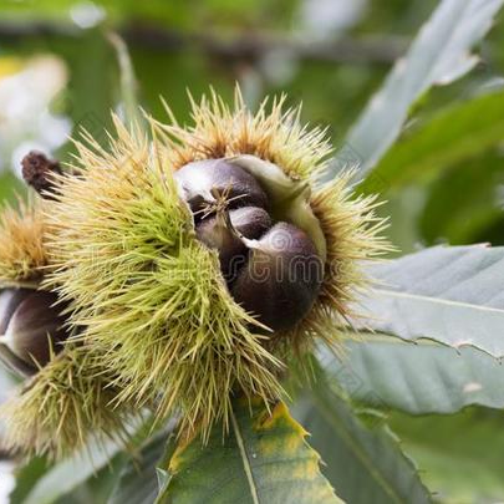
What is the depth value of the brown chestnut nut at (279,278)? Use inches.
Approximately 13 in.

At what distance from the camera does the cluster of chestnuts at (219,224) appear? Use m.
0.33 m.

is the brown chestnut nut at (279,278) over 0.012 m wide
Yes.

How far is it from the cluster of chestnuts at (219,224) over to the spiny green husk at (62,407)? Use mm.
Approximately 65 mm.

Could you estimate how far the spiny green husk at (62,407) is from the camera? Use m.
Roughly 0.35 m from the viewpoint.

